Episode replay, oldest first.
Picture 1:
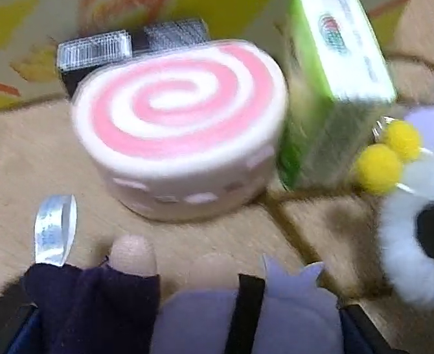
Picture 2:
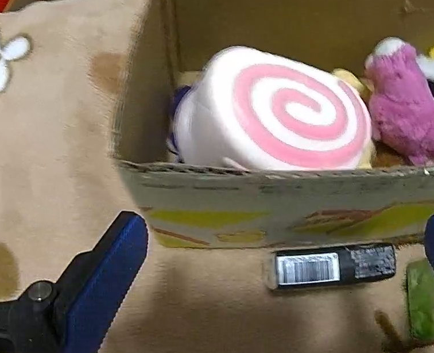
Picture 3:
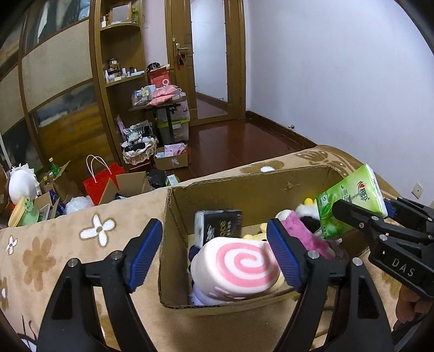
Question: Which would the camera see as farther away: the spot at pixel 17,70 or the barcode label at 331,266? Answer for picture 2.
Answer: The spot at pixel 17,70.

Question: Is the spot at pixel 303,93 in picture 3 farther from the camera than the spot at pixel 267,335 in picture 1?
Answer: Yes.

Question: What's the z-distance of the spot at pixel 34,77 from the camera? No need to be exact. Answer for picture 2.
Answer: 0.27 m.

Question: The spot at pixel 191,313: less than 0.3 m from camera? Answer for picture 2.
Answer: Yes.

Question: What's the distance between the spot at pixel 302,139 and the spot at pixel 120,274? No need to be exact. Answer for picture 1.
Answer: 0.08 m.

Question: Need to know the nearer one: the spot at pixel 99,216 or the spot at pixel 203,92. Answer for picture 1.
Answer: The spot at pixel 203,92.

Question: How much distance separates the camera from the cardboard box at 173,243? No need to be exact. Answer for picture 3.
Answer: 0.17 m.

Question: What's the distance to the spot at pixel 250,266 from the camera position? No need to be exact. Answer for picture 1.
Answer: 0.16 m.

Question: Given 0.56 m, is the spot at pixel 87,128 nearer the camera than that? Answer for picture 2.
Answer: Yes.

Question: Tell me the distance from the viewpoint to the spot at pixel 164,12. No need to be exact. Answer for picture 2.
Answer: 0.18 m.

